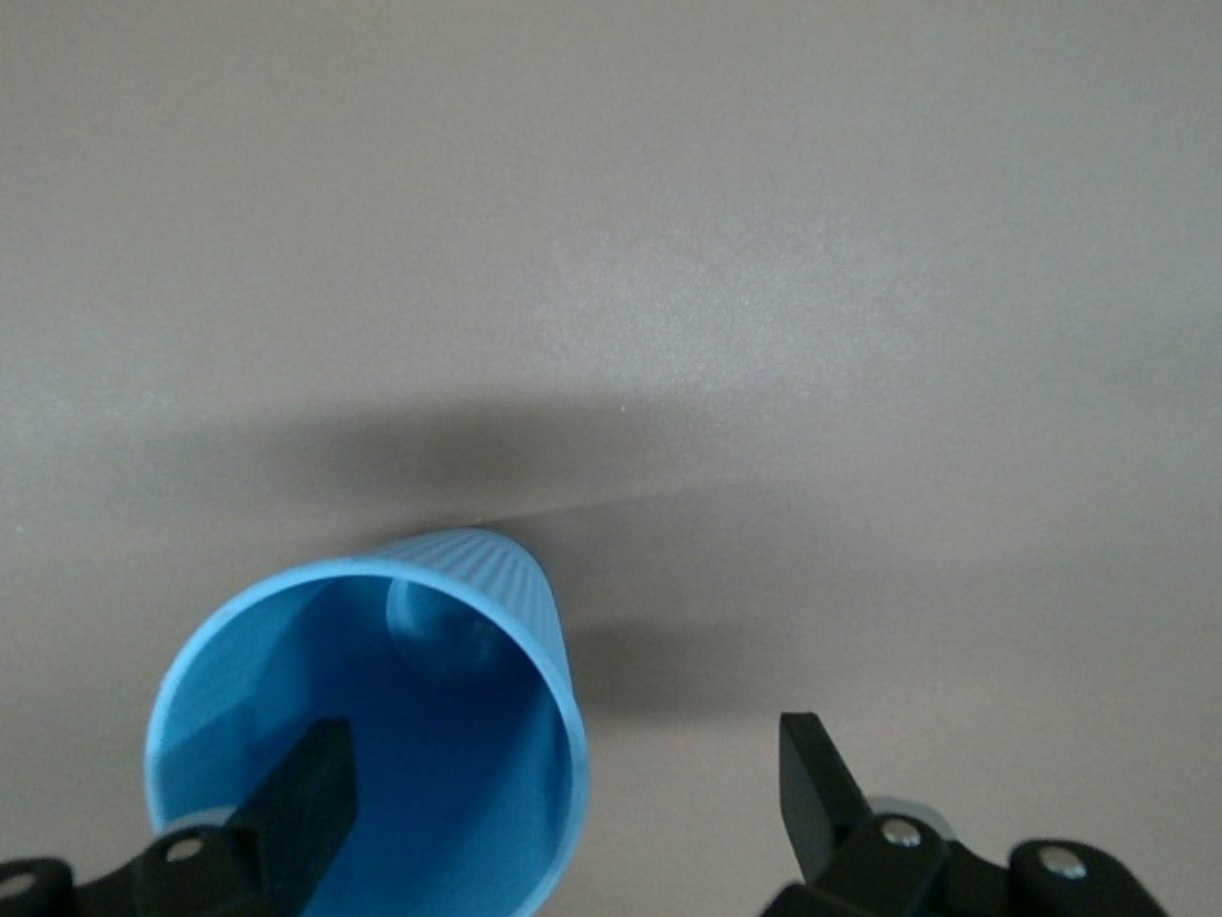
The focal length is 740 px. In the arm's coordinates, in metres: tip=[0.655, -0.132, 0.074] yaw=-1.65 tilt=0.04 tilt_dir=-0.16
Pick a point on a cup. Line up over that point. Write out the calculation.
Cup: at (413, 767)
Going straight down, the gripper lands at: (567, 730)
Gap right in the picture ≈ -0.045 m
Gap up in the picture ≈ -0.026 m
Picture right, in the arm's axes = (cos(yaw), sin(yaw)) = (cos(-1.65), sin(-1.65)) = (-0.079, -0.997)
Picture up, in the arm's axes = (-sin(yaw), cos(yaw)) = (0.997, -0.079)
Move = gap right × picture right + gap up × picture up = -0.045 × (-0.079, -0.997) + (-0.026) × (0.997, -0.079) = (-0.022, 0.047) m
Goal = tip + move = (0.655, -0.132) + (-0.022, 0.047) = (0.633, -0.085) m
Length of the move = √((-0.022)² + 0.047²) = 0.052 m
Lined up before moving (within 0.02 m)? 0.052 ≥ 0.02, so no
